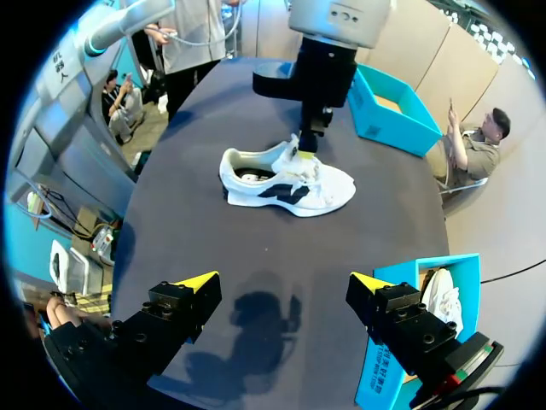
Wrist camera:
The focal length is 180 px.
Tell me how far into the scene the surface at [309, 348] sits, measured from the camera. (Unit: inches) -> I'd say 11.2 inches.
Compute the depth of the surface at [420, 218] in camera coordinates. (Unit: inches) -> Roughly 16.7 inches.
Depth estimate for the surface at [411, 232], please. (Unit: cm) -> Maybe 40.4 centimetres.
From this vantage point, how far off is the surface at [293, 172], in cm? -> Maybe 32.4 centimetres.
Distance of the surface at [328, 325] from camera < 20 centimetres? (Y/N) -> N
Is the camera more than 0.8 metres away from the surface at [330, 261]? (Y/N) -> N
